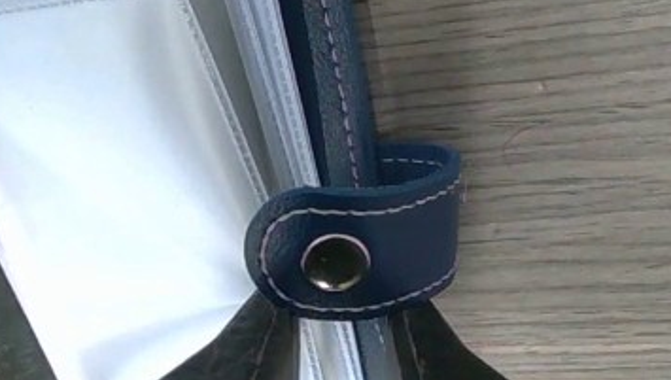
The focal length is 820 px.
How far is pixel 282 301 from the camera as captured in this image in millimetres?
123

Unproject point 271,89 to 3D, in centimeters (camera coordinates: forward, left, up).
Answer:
(13.1, 1.0, 1.6)

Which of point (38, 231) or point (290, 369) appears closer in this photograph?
point (290, 369)

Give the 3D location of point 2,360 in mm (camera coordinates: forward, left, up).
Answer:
(166, 67, -35)

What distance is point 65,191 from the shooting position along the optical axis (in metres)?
0.15

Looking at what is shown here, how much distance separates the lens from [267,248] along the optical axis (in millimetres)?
120

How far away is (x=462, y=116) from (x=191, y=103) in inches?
1.76

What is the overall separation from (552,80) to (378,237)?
0.04 metres

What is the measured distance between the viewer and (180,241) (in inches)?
5.82

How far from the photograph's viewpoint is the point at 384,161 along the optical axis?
0.454 feet

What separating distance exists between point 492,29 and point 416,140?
23 mm

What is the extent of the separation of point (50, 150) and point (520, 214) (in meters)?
0.08

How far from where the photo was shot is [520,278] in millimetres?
150

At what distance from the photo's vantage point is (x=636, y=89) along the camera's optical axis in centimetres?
13.0

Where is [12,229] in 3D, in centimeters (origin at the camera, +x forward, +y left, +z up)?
(15.3, 6.0, -0.7)

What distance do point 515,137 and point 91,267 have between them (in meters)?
0.08

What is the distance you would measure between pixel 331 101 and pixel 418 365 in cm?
4.9

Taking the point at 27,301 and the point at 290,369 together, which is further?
the point at 27,301

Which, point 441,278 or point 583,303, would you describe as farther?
point 583,303

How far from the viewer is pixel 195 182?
0.14m

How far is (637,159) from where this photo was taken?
135 mm
